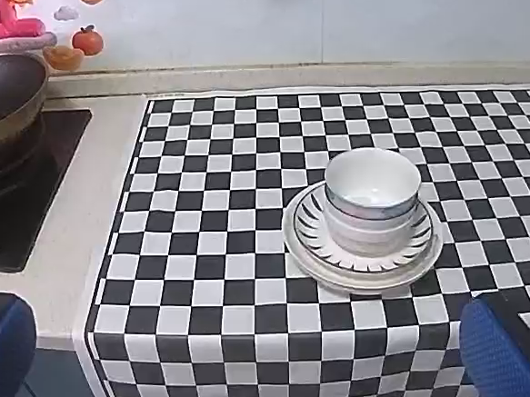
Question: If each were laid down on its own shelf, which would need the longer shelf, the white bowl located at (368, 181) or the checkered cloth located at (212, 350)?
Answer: The checkered cloth

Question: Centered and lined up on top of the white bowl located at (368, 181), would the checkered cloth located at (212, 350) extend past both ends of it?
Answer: Yes

